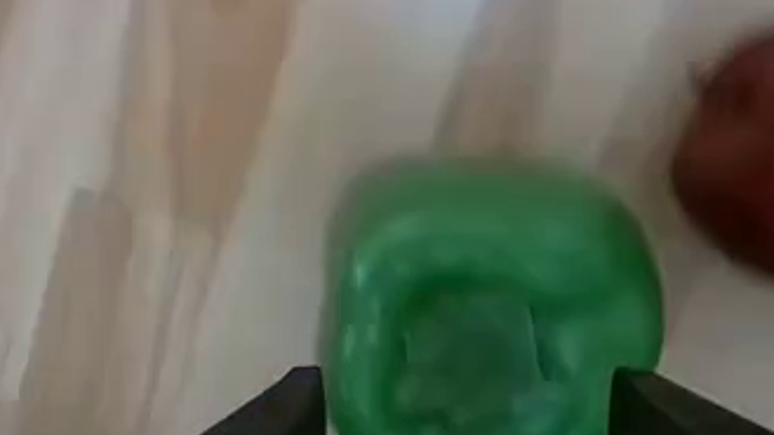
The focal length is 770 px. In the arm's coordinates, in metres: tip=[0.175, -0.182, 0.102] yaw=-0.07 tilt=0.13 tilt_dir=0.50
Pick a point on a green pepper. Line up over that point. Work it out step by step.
Green pepper: at (492, 325)
Spot straight below the gripper: (433, 309)
Gap right in the picture ~ 0.011 m
Gap up in the picture ~ -0.003 m
Picture right, in the arm's axes = (cos(yaw), sin(yaw)) = (cos(-0.07), sin(-0.07)) = (0.998, -0.070)
Picture up, in the arm's axes = (-sin(yaw), cos(yaw)) = (0.070, 0.998)
Move = gap right * picture right + gap up * picture up = 0.011 * (0.998, -0.070) + (-0.003) * (0.070, 0.998) = (0.011, -0.004) m
New position = tip + move = (0.175, -0.182) + (0.011, -0.004) = (0.186, -0.186) m
Distance to move = sqrt(0.011**2 + (-0.004)**2) = 0.012 m
Lined up already (within 0.02 m)? 0.012 < 0.02, so yes
